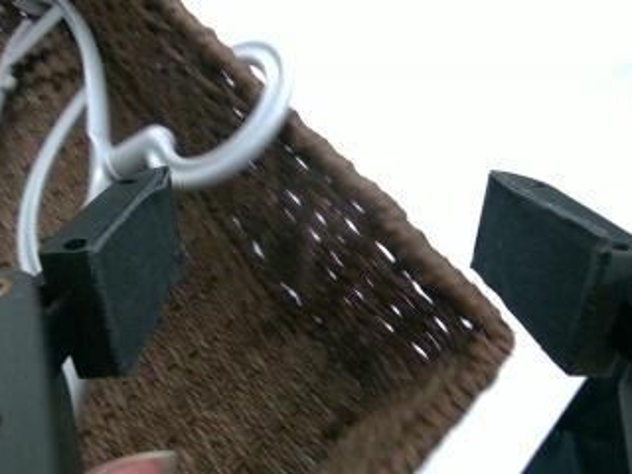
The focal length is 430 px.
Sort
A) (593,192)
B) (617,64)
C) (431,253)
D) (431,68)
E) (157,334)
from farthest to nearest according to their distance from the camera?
(617,64) → (431,68) → (593,192) → (157,334) → (431,253)

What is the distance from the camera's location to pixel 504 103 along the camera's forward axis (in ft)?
1.15

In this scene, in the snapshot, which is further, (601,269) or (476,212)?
(476,212)

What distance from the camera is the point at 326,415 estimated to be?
0.20 meters

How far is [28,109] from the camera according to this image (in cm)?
26.9

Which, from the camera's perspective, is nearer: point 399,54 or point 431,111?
point 431,111

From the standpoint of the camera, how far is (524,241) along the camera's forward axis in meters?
0.09

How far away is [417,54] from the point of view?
362 millimetres

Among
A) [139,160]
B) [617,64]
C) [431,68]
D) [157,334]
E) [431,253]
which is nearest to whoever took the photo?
[431,253]

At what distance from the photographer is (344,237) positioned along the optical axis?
15.3 cm

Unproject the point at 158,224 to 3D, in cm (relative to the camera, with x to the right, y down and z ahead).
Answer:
(-3.6, -0.3, 9.8)

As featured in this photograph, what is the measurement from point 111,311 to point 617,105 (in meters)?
0.44

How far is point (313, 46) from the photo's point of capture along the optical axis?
34.4cm

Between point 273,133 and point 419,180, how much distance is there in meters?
0.17

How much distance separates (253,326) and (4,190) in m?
0.17

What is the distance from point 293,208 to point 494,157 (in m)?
0.20

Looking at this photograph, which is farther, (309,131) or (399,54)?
(399,54)

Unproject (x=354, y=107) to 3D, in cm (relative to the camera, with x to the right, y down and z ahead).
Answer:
(2.8, -9.5, 31.5)

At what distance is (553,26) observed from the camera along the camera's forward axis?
428mm

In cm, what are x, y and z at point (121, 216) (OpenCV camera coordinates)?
(-3.8, -0.4, 8.3)

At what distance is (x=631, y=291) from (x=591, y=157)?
1.018 feet

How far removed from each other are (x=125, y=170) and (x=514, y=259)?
13.8cm

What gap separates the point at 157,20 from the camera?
0.588 feet
